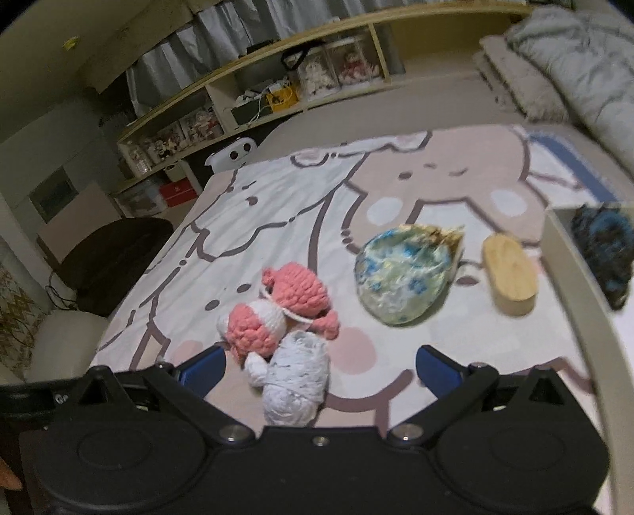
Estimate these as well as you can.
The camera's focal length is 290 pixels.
> Say the depth of the surface at column 241, row 51.
Options: 110.0 cm | 235.1 cm
110.0 cm
> Say the depth of the surface at column 321, row 334.
Options: 26.6 cm | 44.0 cm
26.6 cm
> Say the depth of the surface at column 197, row 292.
Options: 78.7 cm | 17.0 cm | 169.1 cm | 36.6 cm
36.6 cm
> Say the depth of the surface at column 71, row 258.
Options: 50.4 cm | 28.8 cm | 155.1 cm | 88.4 cm
88.4 cm
